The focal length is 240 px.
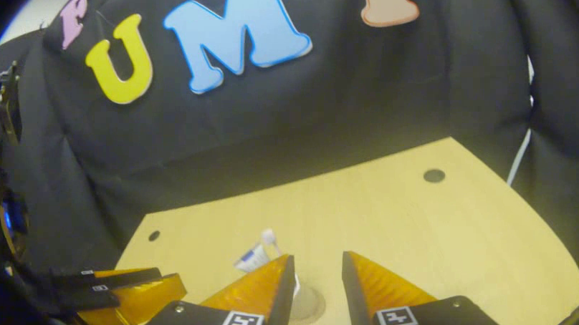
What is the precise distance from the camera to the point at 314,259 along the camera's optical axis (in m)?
0.418

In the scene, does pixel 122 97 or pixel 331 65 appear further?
pixel 122 97

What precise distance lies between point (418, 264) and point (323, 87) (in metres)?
0.459

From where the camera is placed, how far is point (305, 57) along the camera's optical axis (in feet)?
1.568

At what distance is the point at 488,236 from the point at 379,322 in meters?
0.382

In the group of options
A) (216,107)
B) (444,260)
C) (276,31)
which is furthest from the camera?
(216,107)

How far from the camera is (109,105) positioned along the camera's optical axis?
23.82 inches

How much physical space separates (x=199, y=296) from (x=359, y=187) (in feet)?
1.576

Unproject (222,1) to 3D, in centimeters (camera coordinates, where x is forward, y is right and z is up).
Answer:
(41.0, -16.2, 42.3)

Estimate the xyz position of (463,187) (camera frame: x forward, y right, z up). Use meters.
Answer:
(0.400, 0.367, -0.056)

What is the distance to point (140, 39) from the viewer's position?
47.9 centimetres

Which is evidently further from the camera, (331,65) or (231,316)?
(331,65)

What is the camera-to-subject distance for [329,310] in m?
0.304

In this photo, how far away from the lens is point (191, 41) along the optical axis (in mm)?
481

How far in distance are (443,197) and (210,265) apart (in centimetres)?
55.3

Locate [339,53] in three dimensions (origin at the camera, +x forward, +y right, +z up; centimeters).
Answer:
(46.4, 10.5, 27.6)

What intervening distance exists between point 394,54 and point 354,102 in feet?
0.551

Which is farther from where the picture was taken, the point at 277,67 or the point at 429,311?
the point at 277,67

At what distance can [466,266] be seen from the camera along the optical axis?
0.259 meters

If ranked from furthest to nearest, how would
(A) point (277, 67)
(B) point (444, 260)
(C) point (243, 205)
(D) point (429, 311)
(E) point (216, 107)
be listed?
1. (C) point (243, 205)
2. (E) point (216, 107)
3. (A) point (277, 67)
4. (B) point (444, 260)
5. (D) point (429, 311)

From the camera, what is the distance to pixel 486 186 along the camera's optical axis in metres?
0.368

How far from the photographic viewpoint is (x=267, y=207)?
25.06 inches

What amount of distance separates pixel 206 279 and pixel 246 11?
69.0 centimetres
